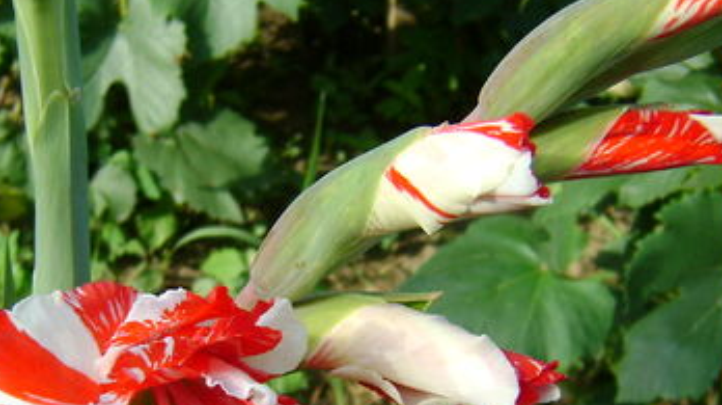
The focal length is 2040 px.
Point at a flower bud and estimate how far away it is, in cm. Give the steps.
Location: (397, 198)
Edges: (252, 264), (528, 140)
Size in pixels = √((528 − 252)² + (264 − 140)²) = 303 px
True size ≈ 7.8 cm
Depth = focal length × true size ÷ size in pixels = 2040 × 7.8 ÷ 303 = 52.5 cm
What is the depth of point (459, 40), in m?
1.40
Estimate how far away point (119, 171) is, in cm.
131.0
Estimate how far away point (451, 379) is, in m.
0.52
